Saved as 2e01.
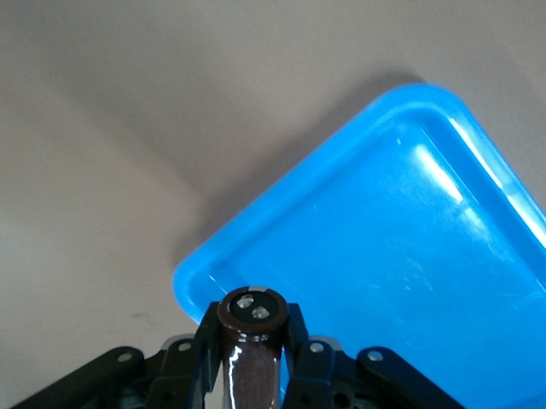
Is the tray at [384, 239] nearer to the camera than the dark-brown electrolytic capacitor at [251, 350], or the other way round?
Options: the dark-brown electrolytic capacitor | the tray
the dark-brown electrolytic capacitor
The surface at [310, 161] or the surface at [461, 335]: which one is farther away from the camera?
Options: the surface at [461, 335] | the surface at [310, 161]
the surface at [461, 335]
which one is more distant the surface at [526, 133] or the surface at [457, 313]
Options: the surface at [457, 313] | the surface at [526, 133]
the surface at [457, 313]
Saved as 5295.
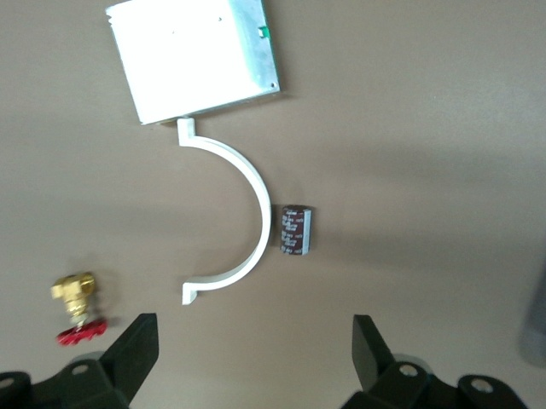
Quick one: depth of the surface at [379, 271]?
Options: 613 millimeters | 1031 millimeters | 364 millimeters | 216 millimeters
364 millimeters
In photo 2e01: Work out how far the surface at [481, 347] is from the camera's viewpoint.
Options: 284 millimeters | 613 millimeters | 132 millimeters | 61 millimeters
284 millimeters
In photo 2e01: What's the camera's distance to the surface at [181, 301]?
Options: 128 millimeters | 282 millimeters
282 millimeters
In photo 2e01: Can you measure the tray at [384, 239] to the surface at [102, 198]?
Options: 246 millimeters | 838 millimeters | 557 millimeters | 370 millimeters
246 millimeters
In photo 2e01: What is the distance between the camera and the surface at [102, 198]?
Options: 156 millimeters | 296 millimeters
296 millimeters
